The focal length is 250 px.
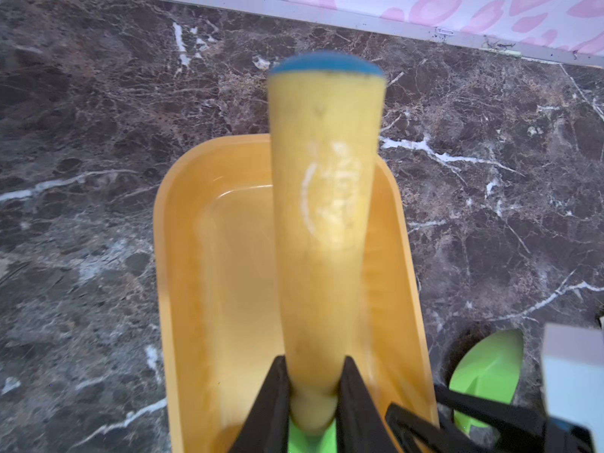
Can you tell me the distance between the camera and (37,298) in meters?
0.190

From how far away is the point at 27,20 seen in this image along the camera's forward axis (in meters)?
0.211

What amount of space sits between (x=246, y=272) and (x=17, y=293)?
157 mm

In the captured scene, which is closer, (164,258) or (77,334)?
(164,258)

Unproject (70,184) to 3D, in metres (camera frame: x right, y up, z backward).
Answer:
(-0.177, 0.031, -0.203)

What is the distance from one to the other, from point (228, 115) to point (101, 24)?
0.122 m

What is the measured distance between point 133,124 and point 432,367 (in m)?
0.344

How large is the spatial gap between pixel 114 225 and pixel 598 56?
67.9cm

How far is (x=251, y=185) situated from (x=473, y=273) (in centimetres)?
25.1

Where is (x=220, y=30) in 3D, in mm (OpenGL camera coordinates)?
(-76, 174, -244)

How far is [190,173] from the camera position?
7.13 inches

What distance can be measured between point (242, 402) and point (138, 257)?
0.443 feet

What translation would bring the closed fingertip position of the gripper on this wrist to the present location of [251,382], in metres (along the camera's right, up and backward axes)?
(-0.044, -0.067, -0.111)

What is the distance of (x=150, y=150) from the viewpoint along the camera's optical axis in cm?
21.8

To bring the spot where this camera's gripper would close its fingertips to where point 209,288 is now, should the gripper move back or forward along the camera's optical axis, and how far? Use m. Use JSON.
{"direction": "forward", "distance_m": 0.111}

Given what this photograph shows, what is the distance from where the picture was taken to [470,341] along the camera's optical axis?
26.1 cm

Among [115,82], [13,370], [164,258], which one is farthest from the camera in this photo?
[115,82]

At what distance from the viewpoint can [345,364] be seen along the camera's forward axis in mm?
85

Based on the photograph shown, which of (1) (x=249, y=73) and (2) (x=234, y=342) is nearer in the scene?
(2) (x=234, y=342)

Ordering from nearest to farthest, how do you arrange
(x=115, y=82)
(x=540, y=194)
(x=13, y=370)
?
1. (x=13, y=370)
2. (x=115, y=82)
3. (x=540, y=194)

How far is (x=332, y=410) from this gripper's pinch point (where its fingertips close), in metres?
0.018

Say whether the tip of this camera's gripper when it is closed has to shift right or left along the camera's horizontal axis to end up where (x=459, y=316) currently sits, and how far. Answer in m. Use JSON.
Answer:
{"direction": "right", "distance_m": 0.163}

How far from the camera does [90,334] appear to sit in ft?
0.636

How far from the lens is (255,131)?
23.8 centimetres

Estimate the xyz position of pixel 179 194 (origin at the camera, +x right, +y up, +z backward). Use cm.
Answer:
(-8.4, 2.0, -18.0)

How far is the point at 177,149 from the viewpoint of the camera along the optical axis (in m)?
0.222
